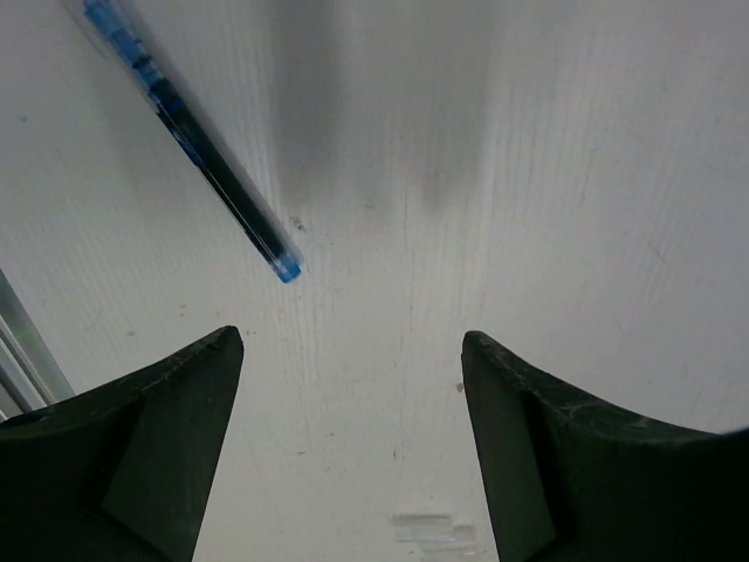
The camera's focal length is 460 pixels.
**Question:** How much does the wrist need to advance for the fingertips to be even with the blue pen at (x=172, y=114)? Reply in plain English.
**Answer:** The approach depth from the fingertips to the blue pen at (x=172, y=114) is about 0.058 m.

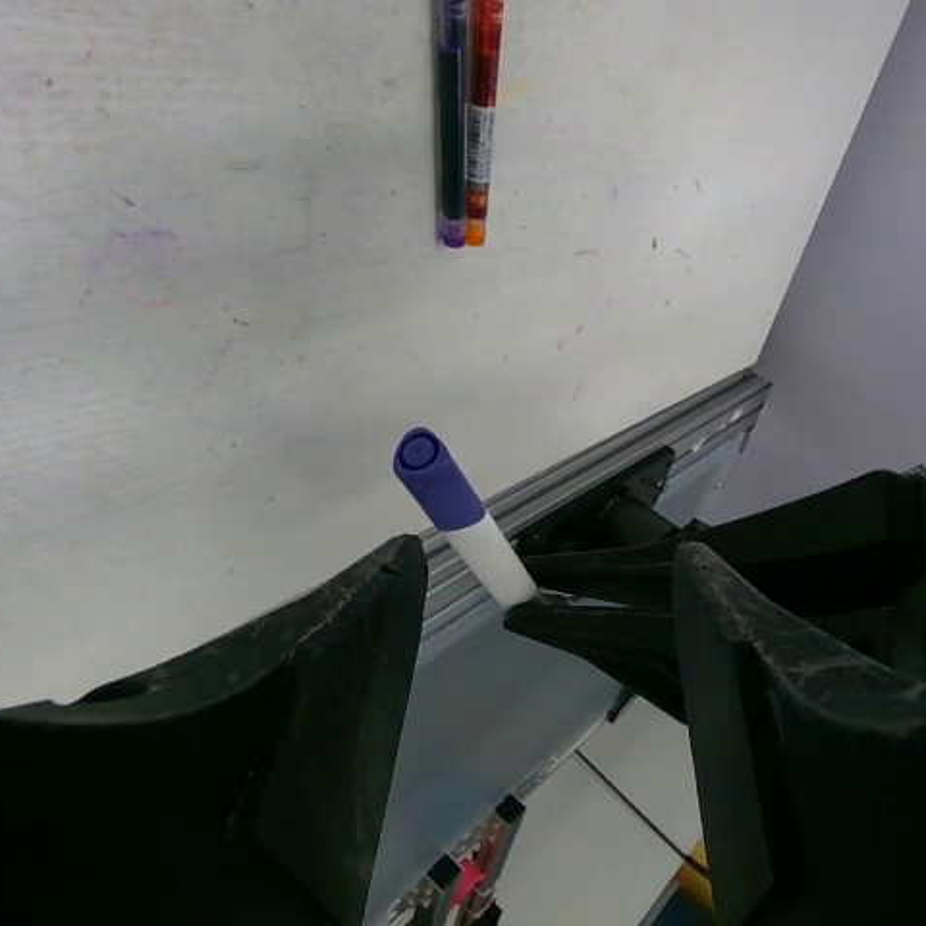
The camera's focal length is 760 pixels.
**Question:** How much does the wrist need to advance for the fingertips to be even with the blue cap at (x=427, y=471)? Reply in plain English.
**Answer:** The approach depth from the fingertips to the blue cap at (x=427, y=471) is about 0.021 m.

